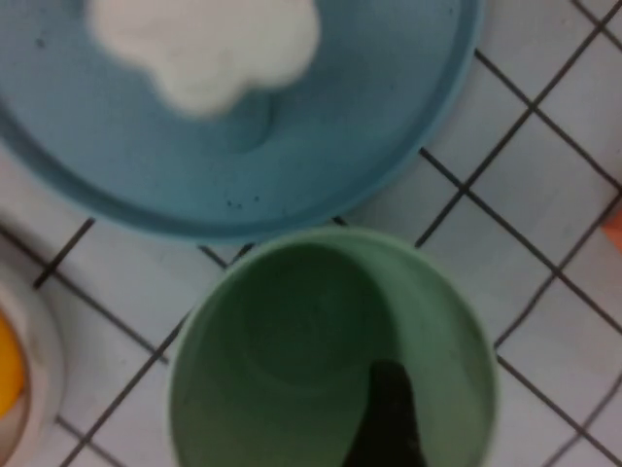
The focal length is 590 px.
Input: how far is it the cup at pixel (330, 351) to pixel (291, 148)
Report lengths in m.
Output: about 0.081 m
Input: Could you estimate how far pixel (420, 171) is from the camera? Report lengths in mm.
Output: about 236 mm
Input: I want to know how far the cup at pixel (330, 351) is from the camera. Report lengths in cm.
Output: about 23.3 cm
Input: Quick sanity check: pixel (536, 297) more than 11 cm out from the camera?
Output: yes
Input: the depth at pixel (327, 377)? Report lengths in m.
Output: about 0.231 m
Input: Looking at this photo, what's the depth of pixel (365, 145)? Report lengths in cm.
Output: about 22.8 cm
